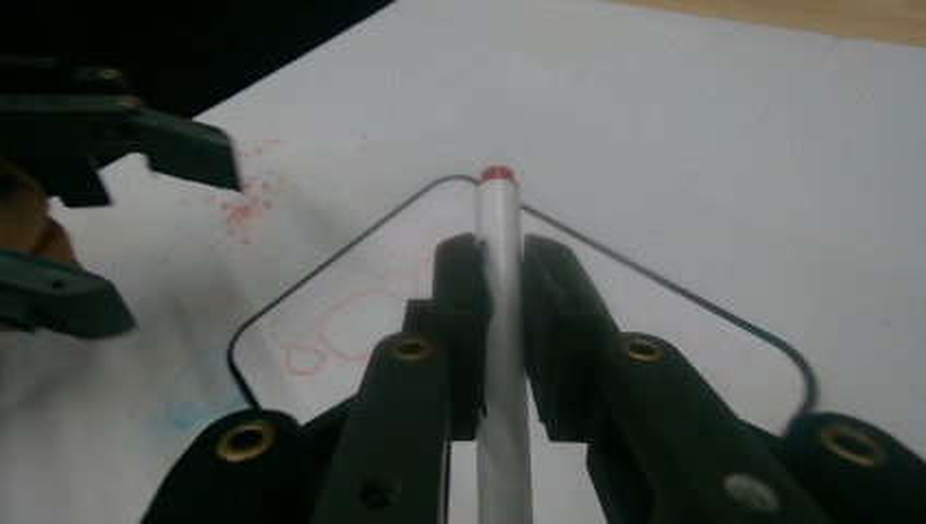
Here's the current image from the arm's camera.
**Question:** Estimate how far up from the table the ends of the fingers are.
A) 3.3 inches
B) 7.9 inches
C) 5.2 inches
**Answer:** A)

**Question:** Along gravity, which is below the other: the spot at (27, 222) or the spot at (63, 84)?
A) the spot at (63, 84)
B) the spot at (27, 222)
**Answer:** B)

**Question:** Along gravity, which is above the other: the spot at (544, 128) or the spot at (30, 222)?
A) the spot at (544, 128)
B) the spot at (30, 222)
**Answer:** B)

